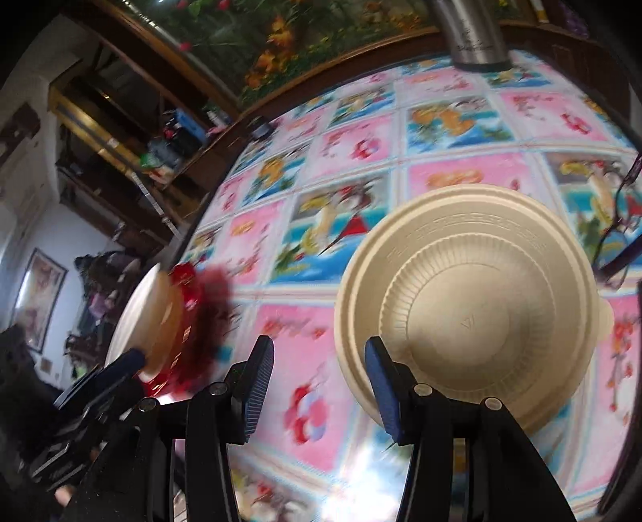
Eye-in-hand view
> Find the depth of pixel (139, 225). Reply in plain English.
Depth: 117.7 inches.
> Tell me how far it is between pixel (139, 225) and pixel (372, 256). Reply in plain English.
~158.8 inches
> Who's closer to the camera, pixel (366, 128) or pixel (121, 302)? Reply in plain English.
Pixel (366, 128) is closest.
> Between pixel (254, 178) and pixel (256, 78), how much farther out is the latter? Reply in plain English.
23.5 inches more distance.
> How do pixel (151, 359) and pixel (372, 256) compare, which is closer to the camera? Reply in plain English.
pixel (372, 256)
